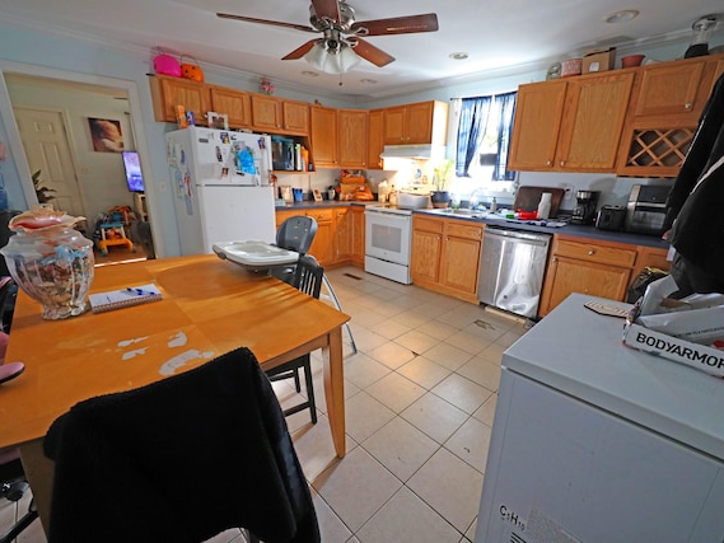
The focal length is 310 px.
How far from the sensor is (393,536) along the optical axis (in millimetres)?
1230

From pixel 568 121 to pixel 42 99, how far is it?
23.0ft

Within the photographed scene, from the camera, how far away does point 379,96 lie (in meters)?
4.68

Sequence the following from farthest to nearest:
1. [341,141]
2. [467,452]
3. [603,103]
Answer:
[341,141] > [603,103] > [467,452]

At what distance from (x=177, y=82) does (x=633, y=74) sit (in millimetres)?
4090

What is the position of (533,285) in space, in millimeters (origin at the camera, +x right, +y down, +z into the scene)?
(1589, 130, 2796)

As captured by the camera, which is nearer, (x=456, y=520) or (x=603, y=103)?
(x=456, y=520)

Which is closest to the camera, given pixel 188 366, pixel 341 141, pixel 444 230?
pixel 188 366

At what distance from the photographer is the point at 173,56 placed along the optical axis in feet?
10.9

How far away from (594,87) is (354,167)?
9.81 ft

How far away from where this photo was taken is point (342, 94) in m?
4.78

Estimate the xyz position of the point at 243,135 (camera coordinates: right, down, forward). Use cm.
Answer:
(-119, -138, 326)

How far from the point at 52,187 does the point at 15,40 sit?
319 centimetres

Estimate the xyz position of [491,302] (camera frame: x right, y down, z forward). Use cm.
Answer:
(134, 31, 315)

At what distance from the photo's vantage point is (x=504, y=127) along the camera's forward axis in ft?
11.3

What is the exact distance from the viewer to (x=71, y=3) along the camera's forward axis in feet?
7.76

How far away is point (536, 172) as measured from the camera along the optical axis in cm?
324

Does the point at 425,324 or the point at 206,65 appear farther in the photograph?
the point at 206,65

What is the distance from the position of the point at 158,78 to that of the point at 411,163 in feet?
9.85

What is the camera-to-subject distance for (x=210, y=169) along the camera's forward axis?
312cm

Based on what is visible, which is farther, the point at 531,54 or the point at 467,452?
the point at 531,54

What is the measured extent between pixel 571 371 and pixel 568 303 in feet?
1.59

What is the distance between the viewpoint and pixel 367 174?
16.5 feet
